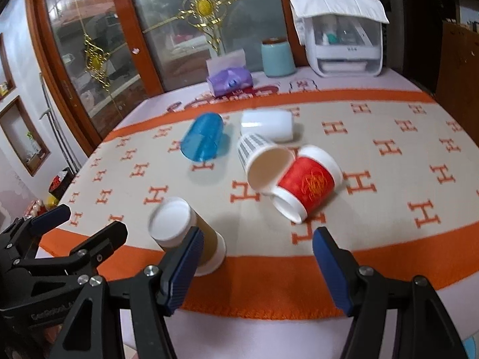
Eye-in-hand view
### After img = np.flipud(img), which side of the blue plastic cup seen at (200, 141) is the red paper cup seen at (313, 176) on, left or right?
Right

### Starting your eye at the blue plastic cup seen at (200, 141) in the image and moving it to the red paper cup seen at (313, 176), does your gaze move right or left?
Right

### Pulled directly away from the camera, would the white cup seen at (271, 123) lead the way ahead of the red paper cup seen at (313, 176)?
Yes

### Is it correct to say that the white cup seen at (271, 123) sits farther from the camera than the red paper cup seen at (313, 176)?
Yes

